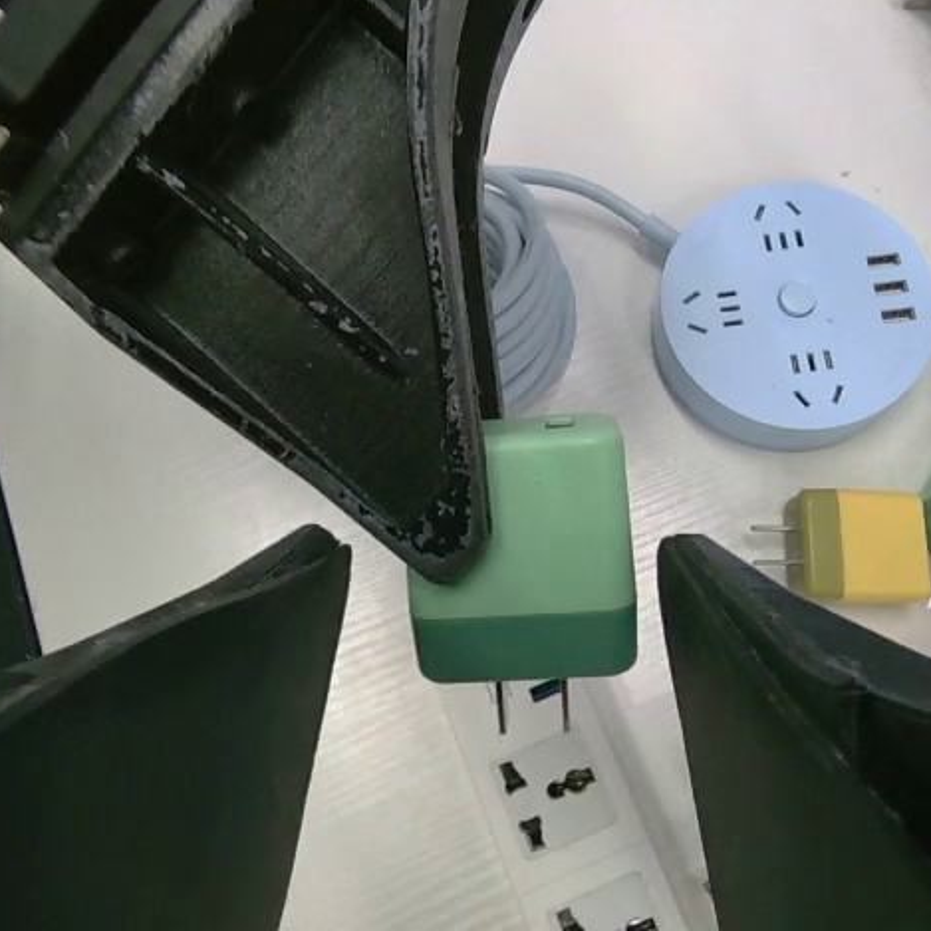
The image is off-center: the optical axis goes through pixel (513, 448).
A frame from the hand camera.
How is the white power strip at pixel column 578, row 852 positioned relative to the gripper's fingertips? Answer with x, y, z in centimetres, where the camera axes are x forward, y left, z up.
(10.9, -2.4, -11.6)

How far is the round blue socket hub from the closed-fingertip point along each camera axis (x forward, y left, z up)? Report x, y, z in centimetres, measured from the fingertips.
(15.4, -11.4, 6.9)

